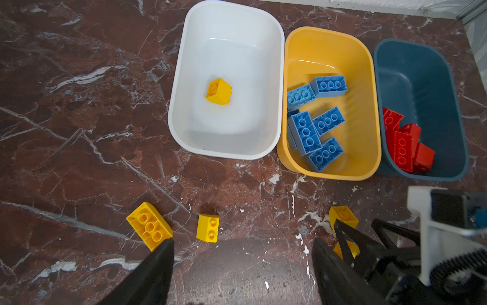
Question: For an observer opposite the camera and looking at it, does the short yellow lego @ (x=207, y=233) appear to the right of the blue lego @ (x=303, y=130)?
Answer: Yes

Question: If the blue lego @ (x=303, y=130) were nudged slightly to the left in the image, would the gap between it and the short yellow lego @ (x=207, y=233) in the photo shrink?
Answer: Yes

